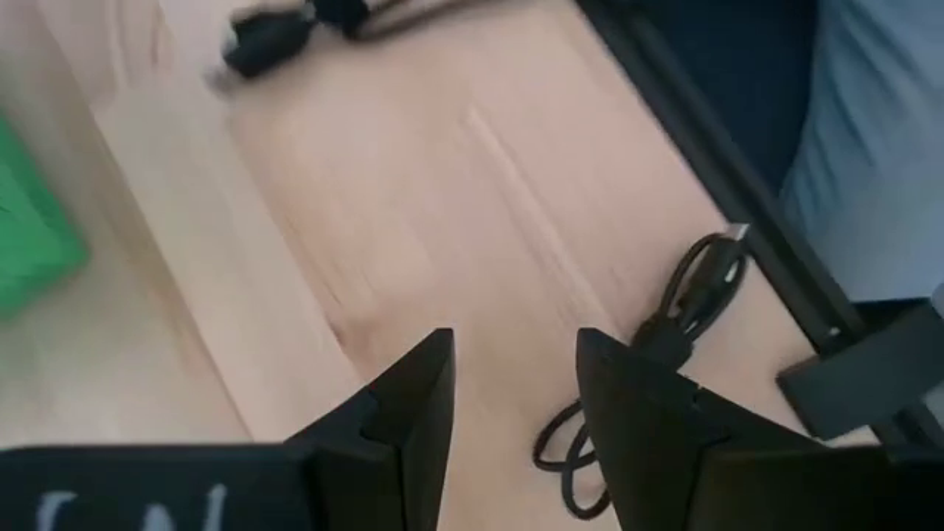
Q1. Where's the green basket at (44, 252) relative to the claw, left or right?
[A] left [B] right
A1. A

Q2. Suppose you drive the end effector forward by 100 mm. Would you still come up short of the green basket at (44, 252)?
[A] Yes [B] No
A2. B

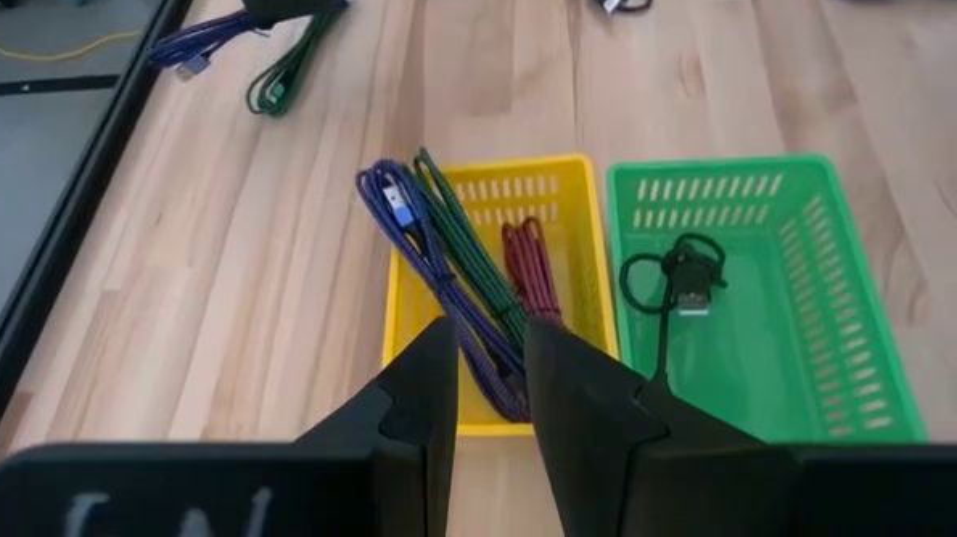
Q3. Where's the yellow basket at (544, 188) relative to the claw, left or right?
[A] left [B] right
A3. B

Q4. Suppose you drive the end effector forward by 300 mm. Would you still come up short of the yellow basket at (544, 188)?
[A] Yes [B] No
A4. B

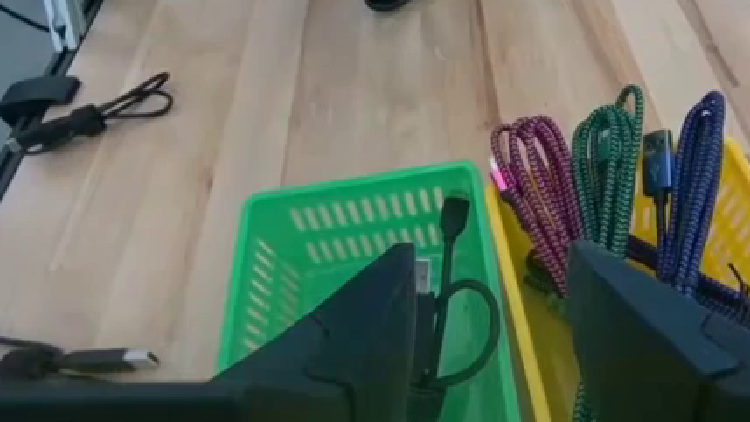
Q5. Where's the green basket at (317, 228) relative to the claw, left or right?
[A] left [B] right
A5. A

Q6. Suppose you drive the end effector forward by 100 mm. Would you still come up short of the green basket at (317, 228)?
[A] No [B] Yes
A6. B

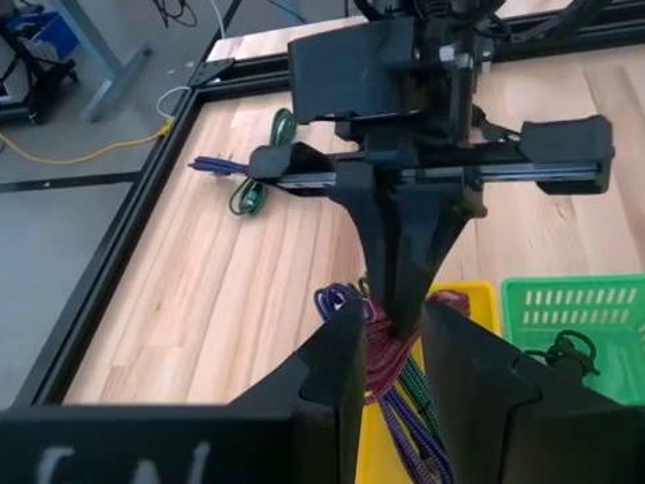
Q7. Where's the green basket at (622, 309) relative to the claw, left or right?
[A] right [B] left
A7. A

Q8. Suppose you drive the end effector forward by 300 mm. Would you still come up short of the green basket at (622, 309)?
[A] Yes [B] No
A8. B

